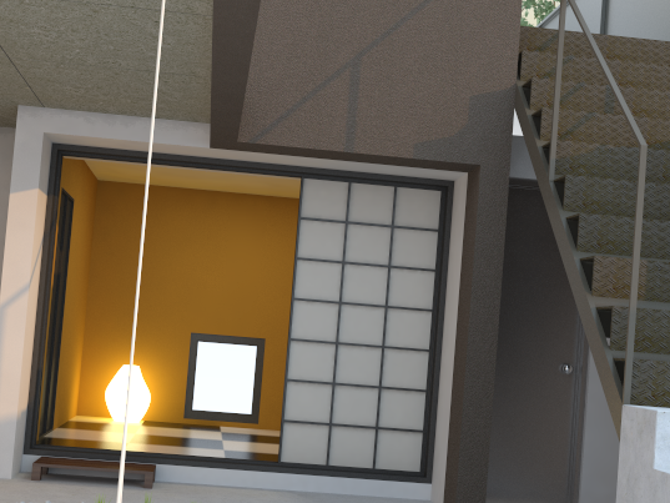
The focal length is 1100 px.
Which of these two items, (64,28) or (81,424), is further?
(81,424)

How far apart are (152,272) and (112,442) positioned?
238cm

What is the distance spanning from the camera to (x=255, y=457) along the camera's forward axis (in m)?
7.35

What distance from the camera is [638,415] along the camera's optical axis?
4260 millimetres

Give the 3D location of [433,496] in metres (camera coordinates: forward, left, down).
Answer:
(6.87, -0.62, 1.53)

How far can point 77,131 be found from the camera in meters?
6.50

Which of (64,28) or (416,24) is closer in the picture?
(64,28)

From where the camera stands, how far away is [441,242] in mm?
7155

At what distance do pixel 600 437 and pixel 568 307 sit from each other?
0.81 m

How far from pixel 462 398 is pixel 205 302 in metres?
3.81

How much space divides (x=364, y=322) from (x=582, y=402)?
143 cm

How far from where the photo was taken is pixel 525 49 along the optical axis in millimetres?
6797

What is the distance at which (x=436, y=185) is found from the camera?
23.4 feet

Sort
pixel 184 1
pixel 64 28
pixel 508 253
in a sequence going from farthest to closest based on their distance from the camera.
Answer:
1. pixel 508 253
2. pixel 64 28
3. pixel 184 1

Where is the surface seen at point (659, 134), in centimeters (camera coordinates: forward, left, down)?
(609, -176, -64)

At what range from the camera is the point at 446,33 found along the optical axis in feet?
21.3

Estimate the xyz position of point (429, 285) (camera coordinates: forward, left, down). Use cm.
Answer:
(716, -61, 22)

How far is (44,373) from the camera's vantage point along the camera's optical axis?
730cm

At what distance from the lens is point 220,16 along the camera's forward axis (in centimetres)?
385

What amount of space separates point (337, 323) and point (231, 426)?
2.90m

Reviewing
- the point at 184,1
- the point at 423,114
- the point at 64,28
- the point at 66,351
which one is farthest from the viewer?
the point at 66,351

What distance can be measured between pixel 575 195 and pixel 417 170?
1.50 meters
